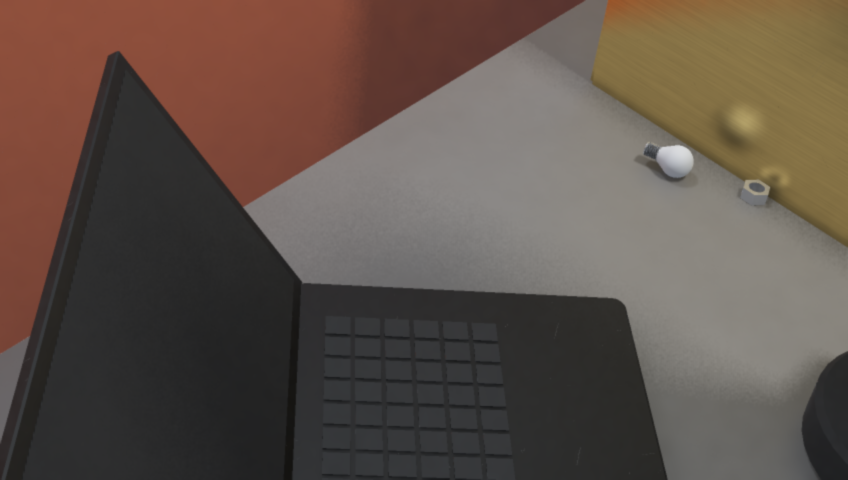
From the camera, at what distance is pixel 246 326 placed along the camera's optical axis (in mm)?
735

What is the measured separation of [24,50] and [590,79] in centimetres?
46.7

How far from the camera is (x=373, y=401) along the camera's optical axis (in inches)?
30.06

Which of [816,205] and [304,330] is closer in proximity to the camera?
[304,330]

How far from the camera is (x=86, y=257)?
602 mm

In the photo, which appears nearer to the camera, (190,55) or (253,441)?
(253,441)

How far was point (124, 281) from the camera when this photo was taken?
626 mm

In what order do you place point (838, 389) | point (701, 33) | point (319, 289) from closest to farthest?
point (838, 389) → point (319, 289) → point (701, 33)

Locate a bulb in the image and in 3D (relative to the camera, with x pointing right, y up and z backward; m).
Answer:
(671,159), at (0.192, 0.062, -0.982)

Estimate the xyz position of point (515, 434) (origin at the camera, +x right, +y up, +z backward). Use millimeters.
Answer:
(55, -116, -757)

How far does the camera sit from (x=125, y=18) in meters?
1.034

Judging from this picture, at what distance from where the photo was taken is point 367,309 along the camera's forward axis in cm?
82.7

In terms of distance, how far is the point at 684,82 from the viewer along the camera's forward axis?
1.013 meters

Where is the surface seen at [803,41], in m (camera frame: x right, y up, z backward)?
(0.274, 0.143, -0.915)

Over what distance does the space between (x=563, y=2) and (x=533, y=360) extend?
37.29 inches

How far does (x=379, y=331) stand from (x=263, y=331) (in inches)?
3.47

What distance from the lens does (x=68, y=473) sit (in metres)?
0.522

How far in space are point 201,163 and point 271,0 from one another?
44.3cm
